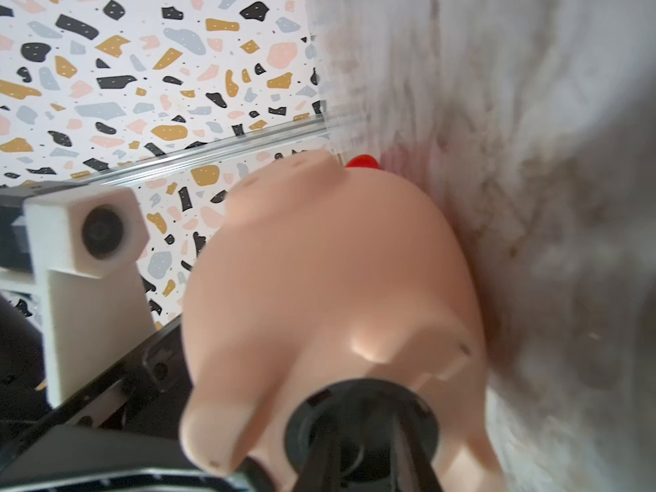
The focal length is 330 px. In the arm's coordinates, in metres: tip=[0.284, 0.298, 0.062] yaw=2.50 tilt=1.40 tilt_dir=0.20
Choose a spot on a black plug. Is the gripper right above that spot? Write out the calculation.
Black plug: at (360, 431)
Going straight down, the gripper lands at: (367, 433)
Offset right in the image ~ -0.002 m
Offset up in the image ~ 0.006 m
Image right, in the arm's axes = (cos(yaw), sin(yaw)) = (cos(2.50), sin(2.50)) = (-0.801, 0.598)
Image up, in the arm's axes = (-sin(yaw), cos(yaw)) = (-0.598, -0.801)
Move = offset right * image right + offset up * image up = -0.002 * (-0.801, 0.598) + 0.006 * (-0.598, -0.801) = (-0.002, -0.006) m
Goal = tip + move = (0.284, 0.298) + (-0.002, -0.006) = (0.282, 0.292) m
Distance to move = sqrt((-0.002)**2 + (-0.006)**2) = 0.006 m
Lined up (within 0.02 m)? 0.006 < 0.02, so yes
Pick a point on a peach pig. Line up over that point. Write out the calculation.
Peach pig: at (334, 283)
Going straight down, the gripper lands at: (367, 433)
Offset right in the image ~ -0.037 m
Offset up in the image ~ 0.024 m
Image right, in the arm's axes = (cos(yaw), sin(yaw)) = (cos(2.50), sin(2.50)) = (-0.801, 0.598)
Image up, in the arm's axes = (-sin(yaw), cos(yaw)) = (-0.598, -0.801)
Move = offset right * image right + offset up * image up = -0.037 * (-0.801, 0.598) + 0.024 * (-0.598, -0.801) = (0.015, -0.041) m
Goal = tip + move = (0.284, 0.298) + (0.015, -0.041) = (0.299, 0.257) m
Distance to move = sqrt(0.015**2 + (-0.041)**2) = 0.044 m
Lined up before the move (within 0.02 m)? 0.044 >= 0.02, so no
